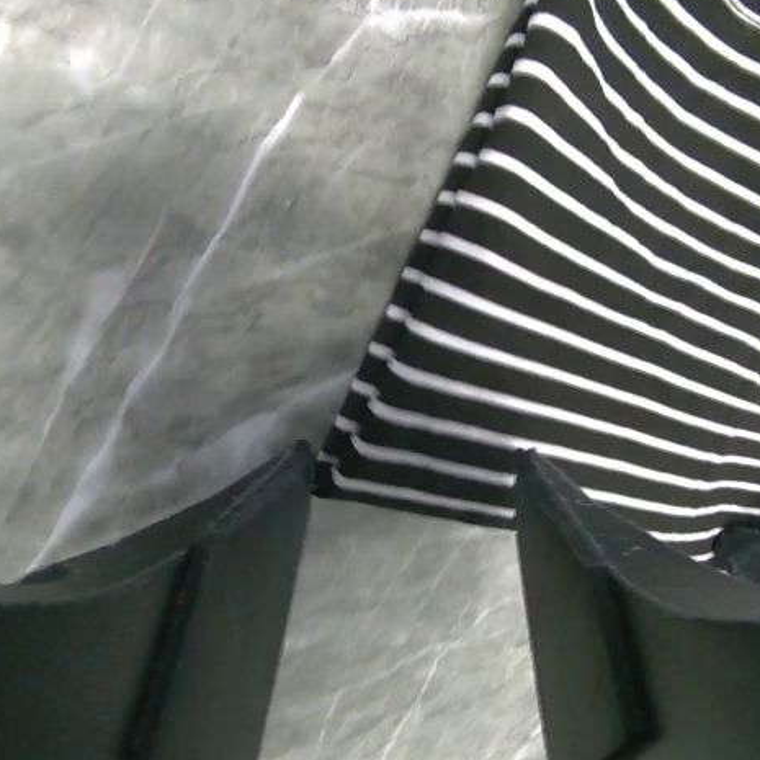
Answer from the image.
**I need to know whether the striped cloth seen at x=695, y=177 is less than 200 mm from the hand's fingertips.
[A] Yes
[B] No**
[A]

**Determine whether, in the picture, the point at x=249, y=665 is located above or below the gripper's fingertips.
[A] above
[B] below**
[B]

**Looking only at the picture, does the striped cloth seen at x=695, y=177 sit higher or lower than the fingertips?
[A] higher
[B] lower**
[A]

